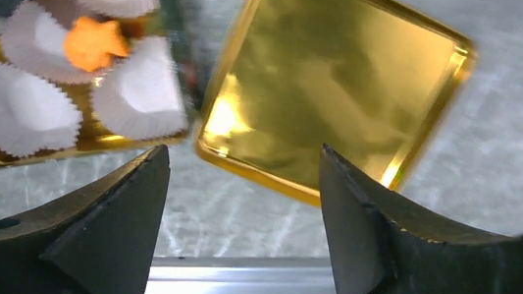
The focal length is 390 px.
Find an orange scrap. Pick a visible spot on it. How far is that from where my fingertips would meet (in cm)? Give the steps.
Where the fingertips would meet: at (241, 157), depth ≈ 14.9 cm
Orange scrap: at (92, 42), depth ≈ 27.8 cm
Ahead = object depth - fingertip depth = 27.8 - 14.9 = 12.9 cm
Right of the fingertips ≈ -11.3 cm
Down from the fingertips ≈ -6.6 cm
Total distance = √(ahead² + right² + down²) = √(12.9² + (-11.3)² + (-6.6)²) = 18.4 cm
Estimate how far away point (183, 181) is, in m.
0.350
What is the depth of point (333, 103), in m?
0.317
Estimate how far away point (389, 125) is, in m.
0.320
